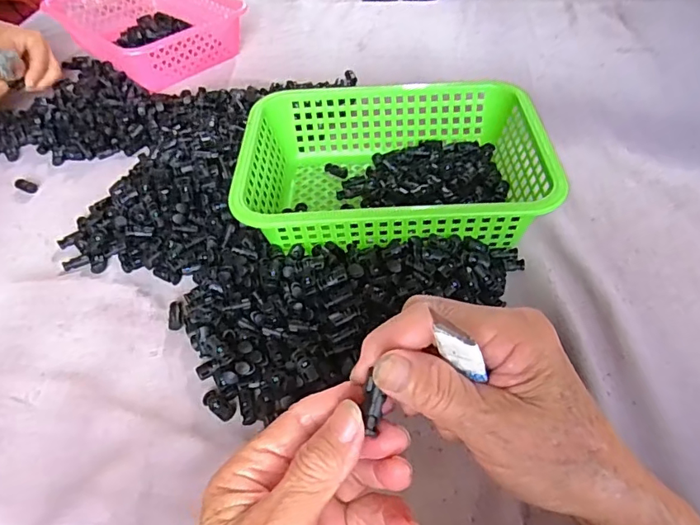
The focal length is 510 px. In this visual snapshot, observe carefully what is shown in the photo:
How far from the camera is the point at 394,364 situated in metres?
0.200

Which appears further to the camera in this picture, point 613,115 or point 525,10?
point 525,10

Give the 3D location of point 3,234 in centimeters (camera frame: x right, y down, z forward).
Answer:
(-37.8, -3.0, 56.6)

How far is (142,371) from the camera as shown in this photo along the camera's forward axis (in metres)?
0.429

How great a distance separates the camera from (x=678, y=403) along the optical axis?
38.4 centimetres

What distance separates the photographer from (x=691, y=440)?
1.195 ft

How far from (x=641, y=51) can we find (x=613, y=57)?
2.18 inches

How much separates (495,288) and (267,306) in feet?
0.659

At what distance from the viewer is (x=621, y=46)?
31.30 inches

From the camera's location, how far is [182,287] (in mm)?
493

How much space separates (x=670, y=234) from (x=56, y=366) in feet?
1.896

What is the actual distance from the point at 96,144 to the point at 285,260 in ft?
1.187

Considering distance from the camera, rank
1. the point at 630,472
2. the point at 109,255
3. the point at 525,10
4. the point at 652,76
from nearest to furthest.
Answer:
1. the point at 630,472
2. the point at 109,255
3. the point at 652,76
4. the point at 525,10

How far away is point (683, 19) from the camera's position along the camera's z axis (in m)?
0.849

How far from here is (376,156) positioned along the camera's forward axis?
0.601 meters

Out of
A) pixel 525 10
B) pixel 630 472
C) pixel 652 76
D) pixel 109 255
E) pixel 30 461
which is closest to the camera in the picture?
pixel 630 472

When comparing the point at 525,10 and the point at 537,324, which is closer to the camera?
the point at 537,324

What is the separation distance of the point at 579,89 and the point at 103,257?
649 mm

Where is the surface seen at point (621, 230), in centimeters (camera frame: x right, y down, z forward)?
(27.4, -3.2, 50.9)

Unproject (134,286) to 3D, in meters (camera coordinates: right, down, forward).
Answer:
(-0.206, 0.023, 0.491)

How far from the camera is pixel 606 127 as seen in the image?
0.635 metres

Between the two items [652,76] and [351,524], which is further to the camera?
[652,76]

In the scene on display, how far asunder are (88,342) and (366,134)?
36.6cm
